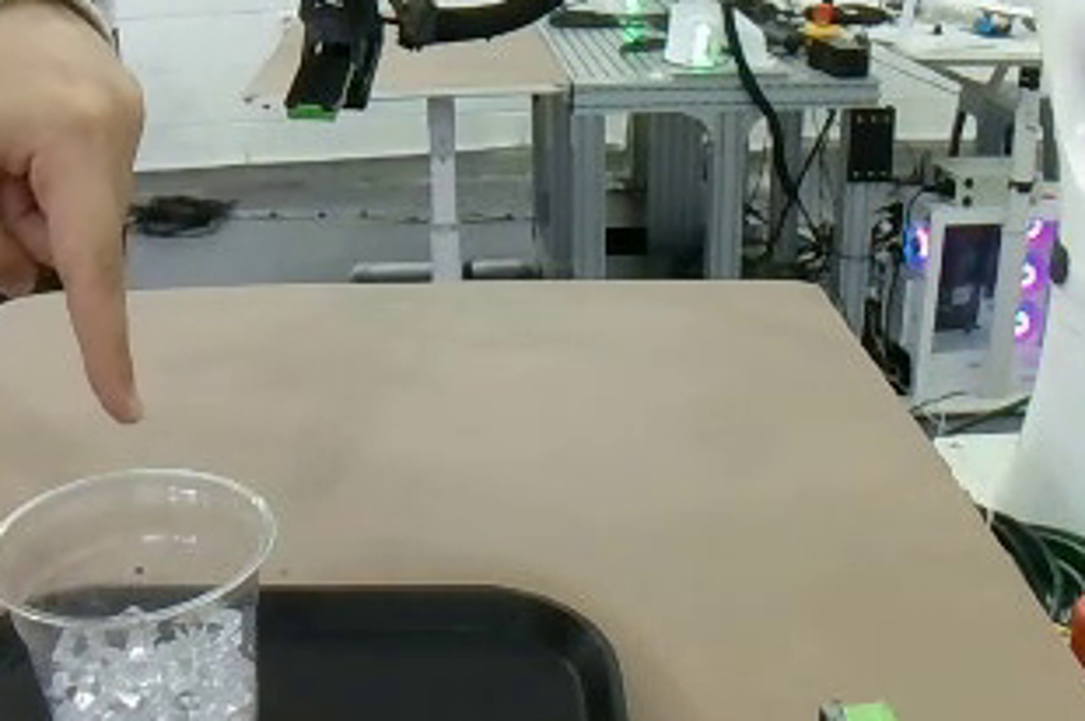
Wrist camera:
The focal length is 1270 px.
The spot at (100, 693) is 3.0 inches above the table.
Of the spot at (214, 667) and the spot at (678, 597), the spot at (678, 597) is lower.
